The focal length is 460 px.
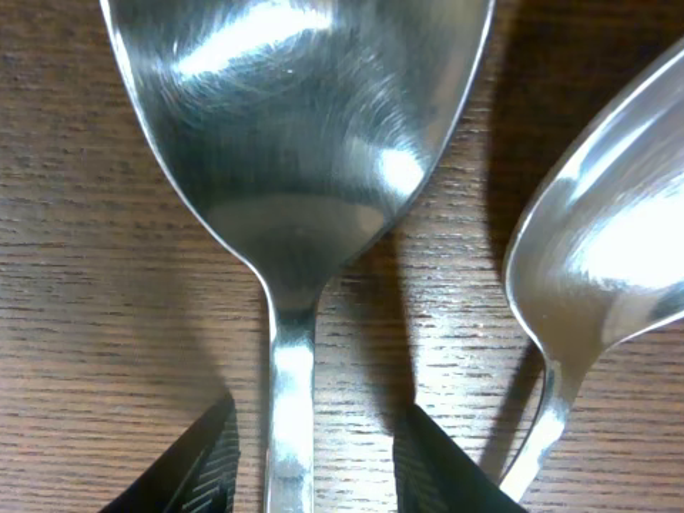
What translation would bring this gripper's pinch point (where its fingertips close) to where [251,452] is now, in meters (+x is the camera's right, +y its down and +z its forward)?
(-0.013, 0.008, 0.005)

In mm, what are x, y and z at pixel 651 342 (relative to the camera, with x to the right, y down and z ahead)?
(59, 17, 92)

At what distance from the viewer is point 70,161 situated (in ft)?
0.22

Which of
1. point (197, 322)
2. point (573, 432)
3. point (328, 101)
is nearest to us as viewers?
point (328, 101)

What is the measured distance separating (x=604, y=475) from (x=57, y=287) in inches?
4.89

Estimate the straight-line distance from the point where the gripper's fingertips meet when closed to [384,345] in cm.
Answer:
2.4

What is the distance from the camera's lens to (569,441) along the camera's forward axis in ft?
0.34

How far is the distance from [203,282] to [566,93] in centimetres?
6.4

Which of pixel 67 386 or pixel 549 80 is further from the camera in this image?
pixel 67 386

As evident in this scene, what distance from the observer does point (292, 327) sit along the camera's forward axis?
81mm

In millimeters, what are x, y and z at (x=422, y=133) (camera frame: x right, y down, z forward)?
(11, -17, 65)

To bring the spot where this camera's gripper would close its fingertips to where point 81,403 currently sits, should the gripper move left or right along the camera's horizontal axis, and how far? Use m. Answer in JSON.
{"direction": "left", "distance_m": 0.046}

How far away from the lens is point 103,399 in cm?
9.0

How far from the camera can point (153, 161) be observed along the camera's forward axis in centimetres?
6.8

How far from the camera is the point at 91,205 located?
7.1 centimetres

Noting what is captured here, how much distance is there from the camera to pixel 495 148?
7.1cm

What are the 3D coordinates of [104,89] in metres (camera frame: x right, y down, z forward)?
(-0.034, -0.024, 0.063)

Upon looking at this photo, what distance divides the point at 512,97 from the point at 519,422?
68 millimetres

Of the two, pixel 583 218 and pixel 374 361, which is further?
pixel 374 361

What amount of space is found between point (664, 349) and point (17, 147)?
0.12m

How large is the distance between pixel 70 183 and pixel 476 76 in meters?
0.06

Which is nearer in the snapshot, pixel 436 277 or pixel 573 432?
pixel 436 277

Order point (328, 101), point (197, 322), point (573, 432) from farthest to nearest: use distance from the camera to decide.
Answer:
point (573, 432), point (197, 322), point (328, 101)

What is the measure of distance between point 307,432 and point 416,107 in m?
0.07

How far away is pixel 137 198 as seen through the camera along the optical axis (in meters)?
0.07

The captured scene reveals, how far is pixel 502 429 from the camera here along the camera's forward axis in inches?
3.98

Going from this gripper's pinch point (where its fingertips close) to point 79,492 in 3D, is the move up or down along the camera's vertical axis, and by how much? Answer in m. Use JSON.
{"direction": "down", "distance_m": 0.021}
